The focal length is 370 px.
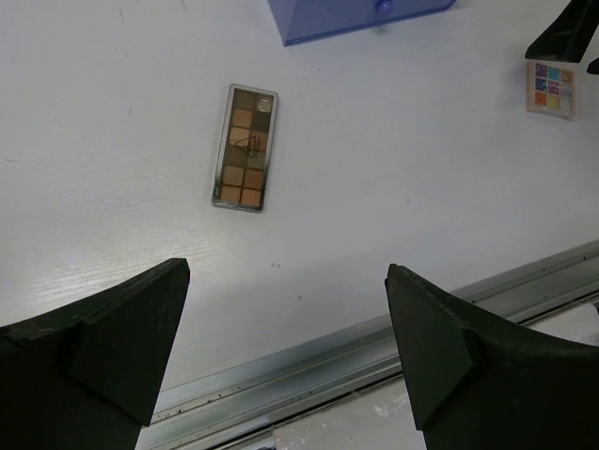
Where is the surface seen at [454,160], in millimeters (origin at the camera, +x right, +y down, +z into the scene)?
(182, -75, 432)

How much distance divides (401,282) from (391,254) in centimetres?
28.2

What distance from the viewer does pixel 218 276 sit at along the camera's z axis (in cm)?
36.3

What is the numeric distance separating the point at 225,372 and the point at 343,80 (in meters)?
0.33

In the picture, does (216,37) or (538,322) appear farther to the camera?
(538,322)

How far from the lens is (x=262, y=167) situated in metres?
0.38

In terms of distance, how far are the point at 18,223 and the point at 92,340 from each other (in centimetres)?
32.9

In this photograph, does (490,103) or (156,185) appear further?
(490,103)

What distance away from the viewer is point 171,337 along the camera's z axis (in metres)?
0.13

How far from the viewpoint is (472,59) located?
17.90 inches

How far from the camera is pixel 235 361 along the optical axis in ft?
1.17

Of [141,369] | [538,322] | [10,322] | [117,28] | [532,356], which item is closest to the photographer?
[532,356]

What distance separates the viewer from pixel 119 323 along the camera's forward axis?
0.309 ft

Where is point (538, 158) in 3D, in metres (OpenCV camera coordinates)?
(0.297, -0.083, 0.456)

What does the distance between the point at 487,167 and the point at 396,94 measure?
5.50 inches

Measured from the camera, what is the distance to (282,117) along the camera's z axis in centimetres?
39.7

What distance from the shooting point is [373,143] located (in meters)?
0.41

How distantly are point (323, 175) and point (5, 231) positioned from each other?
30.6cm

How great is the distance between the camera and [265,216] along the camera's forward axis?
37.9 cm

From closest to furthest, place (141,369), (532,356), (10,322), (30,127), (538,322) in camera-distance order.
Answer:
(532,356)
(141,369)
(10,322)
(30,127)
(538,322)

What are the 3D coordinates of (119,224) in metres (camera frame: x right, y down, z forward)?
(-0.171, 0.000, 0.351)

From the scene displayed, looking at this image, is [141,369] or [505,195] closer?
[141,369]

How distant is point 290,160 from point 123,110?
0.17 metres
